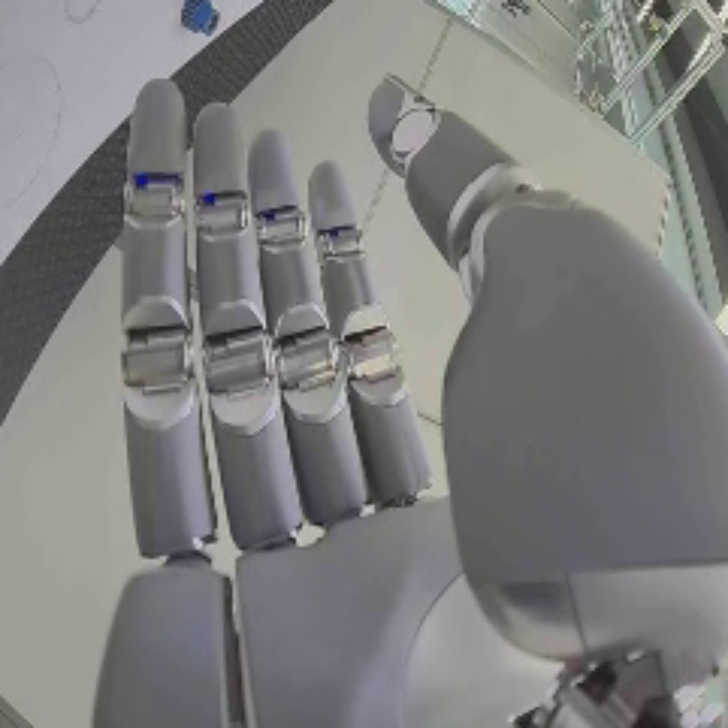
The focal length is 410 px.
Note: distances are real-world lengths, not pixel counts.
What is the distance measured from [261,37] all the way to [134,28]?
0.236 meters

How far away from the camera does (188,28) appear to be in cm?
23.8

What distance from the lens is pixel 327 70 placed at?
1239 millimetres

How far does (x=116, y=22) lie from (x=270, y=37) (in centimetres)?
28.3

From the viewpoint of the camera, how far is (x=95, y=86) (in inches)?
7.66

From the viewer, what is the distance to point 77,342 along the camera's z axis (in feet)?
3.162

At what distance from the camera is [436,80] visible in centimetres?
123.3

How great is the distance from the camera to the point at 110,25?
0.177 metres

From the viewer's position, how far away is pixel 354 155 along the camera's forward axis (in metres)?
1.279

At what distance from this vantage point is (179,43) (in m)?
0.254

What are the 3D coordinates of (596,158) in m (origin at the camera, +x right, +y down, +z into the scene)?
(0.846, -0.588, 1.247)

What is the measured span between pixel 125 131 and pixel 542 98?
140.7 centimetres

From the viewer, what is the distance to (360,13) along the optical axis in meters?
1.204

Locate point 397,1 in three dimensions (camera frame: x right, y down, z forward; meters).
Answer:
(0.081, -1.007, 1.192)

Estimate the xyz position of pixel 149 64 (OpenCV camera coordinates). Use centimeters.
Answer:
(-15.7, -15.5, 23.5)
